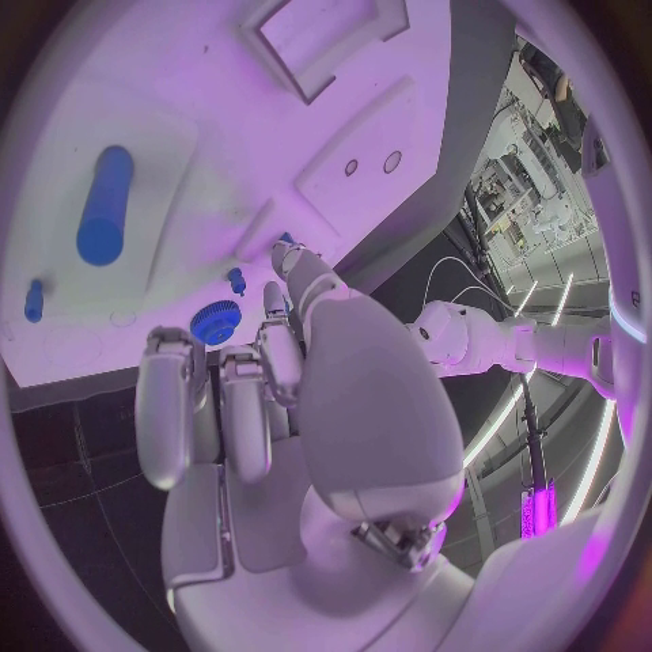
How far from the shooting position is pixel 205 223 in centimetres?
10.1

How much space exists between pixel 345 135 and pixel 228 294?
15.9cm

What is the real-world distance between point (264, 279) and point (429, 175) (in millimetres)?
251

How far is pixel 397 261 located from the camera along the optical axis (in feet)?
1.630

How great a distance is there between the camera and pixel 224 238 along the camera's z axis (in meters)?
0.121

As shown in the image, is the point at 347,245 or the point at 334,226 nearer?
the point at 334,226

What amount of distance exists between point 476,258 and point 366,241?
55.5 cm

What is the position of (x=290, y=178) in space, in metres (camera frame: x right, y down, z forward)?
(-0.021, -0.083, 0.113)

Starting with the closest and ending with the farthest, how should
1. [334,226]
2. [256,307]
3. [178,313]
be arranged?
[178,313] < [334,226] < [256,307]

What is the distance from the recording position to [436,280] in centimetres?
58.0

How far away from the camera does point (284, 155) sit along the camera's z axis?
0.316 ft

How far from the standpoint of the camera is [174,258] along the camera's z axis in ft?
0.338

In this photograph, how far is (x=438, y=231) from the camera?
50.0 cm

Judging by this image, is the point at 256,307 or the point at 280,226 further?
the point at 256,307

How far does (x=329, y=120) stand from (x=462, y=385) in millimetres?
1333

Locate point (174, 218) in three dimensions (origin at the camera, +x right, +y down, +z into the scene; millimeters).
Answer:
(-87, -52, 82)

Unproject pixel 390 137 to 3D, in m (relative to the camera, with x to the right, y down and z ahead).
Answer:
(0.059, -0.125, 0.115)

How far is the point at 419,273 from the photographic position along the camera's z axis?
0.606 metres

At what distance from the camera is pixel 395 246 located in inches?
14.64

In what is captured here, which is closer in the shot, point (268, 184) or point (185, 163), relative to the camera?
point (185, 163)

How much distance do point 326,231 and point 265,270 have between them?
0.236ft

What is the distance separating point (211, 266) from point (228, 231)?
0.032 m

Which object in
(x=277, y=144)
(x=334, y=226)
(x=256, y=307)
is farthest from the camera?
(x=256, y=307)
